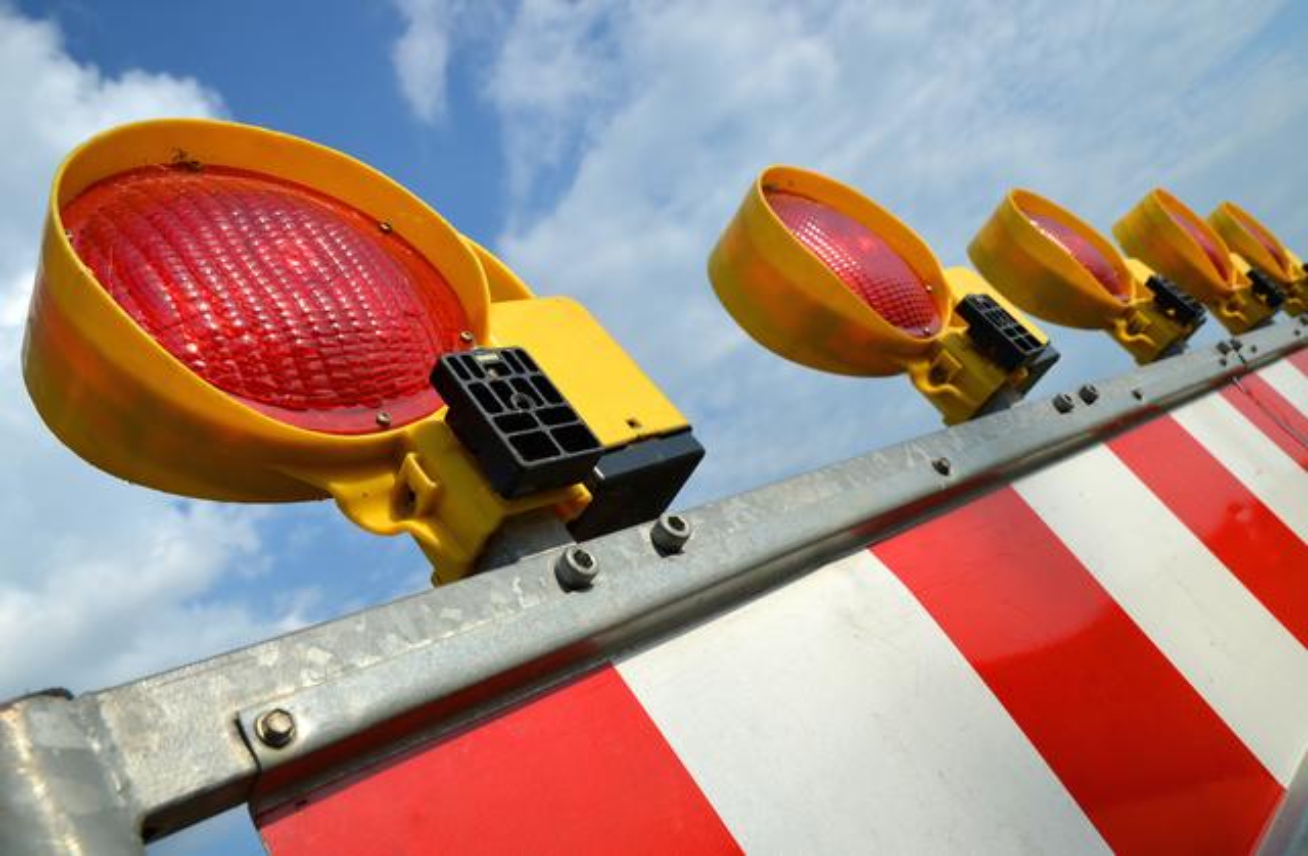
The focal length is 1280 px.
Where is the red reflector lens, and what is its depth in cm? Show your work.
Location: (270, 293)
Opposite edges: (70, 203), (430, 366)
Apparent span = sqrt((430 - 70)^2 + (366 - 203)^2) = 395 px
Actual span: about 16.2 cm
Depth = focal length * actual span / apparent span = 1280 * 16.2 / 395 = 52.5 cm
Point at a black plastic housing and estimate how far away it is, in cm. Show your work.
Location: (514, 421)
Opposite edges: (446, 354), (585, 481)
Apparent span = sqrt((585 - 446)^2 + (481 - 354)^2) = 188 px
Actual span: about 7.4 cm
Depth = focal length * actual span / apparent span = 1280 * 7.4 / 188 = 50.4 cm
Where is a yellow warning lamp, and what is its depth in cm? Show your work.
Location: (325, 348)
Opposite edges: (43, 244), (687, 477)
Apparent span = sqrt((687 - 43)^2 + (477 - 244)^2) = 685 px
Actual span: about 27.7 cm
Depth = focal length * actual span / apparent span = 1280 * 27.7 / 685 = 51.8 cm
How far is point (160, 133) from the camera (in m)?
0.551
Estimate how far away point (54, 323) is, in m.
0.475
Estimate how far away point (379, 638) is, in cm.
42.1
